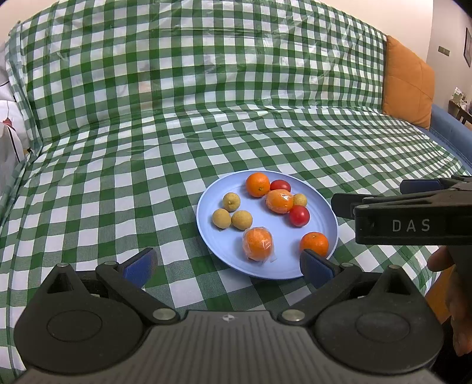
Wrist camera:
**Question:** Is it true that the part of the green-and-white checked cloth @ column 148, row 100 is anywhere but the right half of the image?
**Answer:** yes

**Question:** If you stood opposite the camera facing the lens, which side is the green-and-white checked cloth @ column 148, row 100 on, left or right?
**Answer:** right

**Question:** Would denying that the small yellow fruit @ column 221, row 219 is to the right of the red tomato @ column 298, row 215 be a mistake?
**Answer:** no

